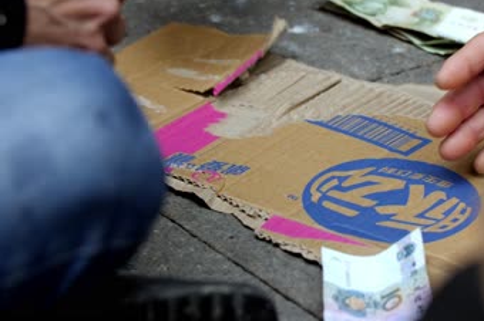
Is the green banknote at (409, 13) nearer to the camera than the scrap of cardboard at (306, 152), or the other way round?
The scrap of cardboard is closest.
